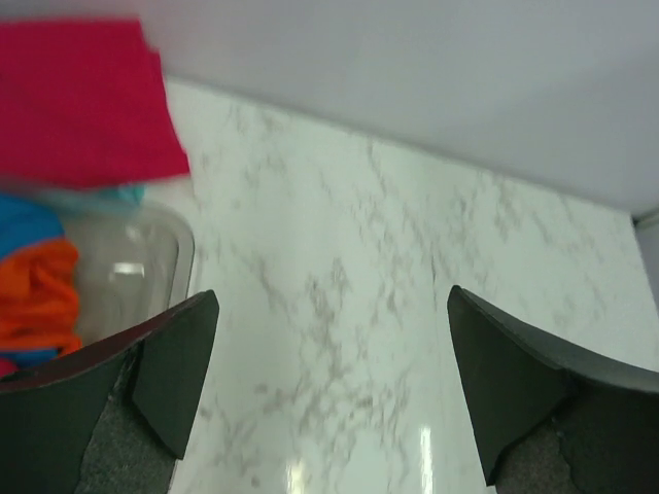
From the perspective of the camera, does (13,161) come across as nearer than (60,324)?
No

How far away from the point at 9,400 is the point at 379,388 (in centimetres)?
49.9

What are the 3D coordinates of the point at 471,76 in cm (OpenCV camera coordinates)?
(17.7, -22.4, 52.1)

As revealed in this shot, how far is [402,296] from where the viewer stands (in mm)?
586

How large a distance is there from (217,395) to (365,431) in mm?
182

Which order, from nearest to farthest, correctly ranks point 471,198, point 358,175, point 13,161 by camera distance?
point 13,161
point 358,175
point 471,198

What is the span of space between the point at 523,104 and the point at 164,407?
60.5 cm

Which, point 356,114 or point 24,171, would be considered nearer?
point 24,171

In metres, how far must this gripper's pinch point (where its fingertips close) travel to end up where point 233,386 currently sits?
0.350

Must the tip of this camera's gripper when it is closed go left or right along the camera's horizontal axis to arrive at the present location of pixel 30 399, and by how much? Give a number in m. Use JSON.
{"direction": "left", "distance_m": 0.043}

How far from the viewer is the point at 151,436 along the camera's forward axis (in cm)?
9.6

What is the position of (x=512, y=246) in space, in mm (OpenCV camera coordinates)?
(316, -5, 718)

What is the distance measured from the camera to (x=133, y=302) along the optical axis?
44.1 cm

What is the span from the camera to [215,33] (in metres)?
0.470

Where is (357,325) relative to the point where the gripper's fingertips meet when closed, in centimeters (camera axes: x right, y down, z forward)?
(3.2, 8.4, 39.1)

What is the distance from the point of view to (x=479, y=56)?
1.611 ft

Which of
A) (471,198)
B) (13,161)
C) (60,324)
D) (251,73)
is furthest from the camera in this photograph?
(471,198)

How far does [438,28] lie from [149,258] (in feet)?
1.397

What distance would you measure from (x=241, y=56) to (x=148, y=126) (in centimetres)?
14.6

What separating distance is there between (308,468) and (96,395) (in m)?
0.432

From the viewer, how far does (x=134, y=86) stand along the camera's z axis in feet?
1.667

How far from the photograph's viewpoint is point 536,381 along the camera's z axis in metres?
0.084

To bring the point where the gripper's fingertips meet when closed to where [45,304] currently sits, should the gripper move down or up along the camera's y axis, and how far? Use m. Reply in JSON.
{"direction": "down", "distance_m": 0.031}

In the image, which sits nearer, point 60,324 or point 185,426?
point 185,426

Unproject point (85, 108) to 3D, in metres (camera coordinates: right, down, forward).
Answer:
(-0.299, -0.169, 0.478)

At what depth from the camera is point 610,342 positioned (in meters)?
0.716

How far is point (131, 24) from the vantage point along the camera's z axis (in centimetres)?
46.3
